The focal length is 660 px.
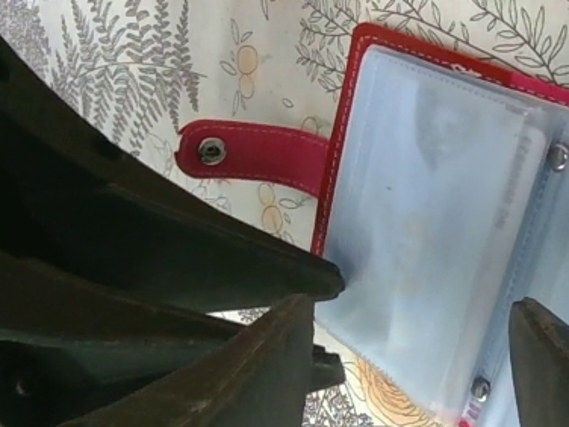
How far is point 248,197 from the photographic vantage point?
0.871 ft

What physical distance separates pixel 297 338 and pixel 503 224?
0.212 ft

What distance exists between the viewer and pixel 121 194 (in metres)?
0.187

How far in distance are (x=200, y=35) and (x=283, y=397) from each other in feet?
0.631

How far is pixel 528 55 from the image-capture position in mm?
161

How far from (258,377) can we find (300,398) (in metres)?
0.036

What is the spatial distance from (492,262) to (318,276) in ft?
0.191

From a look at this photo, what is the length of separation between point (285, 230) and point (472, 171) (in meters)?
0.097

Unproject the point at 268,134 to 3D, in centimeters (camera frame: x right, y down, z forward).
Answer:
(-0.4, -2.7, 22.6)

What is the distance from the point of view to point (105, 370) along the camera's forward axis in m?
0.179

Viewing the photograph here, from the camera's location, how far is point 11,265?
0.516 feet

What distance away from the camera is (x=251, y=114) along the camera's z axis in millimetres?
257

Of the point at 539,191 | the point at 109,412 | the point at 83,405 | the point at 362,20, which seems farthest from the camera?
the point at 362,20

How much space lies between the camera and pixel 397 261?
0.192 metres

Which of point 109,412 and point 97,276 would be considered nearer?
point 109,412

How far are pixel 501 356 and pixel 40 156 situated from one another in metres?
0.132

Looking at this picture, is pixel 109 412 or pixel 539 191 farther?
pixel 539 191

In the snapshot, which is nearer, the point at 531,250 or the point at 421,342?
the point at 531,250

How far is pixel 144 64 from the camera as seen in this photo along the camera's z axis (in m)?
0.315

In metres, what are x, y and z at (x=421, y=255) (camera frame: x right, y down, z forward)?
(0.039, 0.012, 0.184)

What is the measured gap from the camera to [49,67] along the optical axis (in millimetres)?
400

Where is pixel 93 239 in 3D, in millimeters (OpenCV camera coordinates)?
(-53, 8, 200)

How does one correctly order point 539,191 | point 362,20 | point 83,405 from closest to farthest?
point 539,191 → point 83,405 → point 362,20
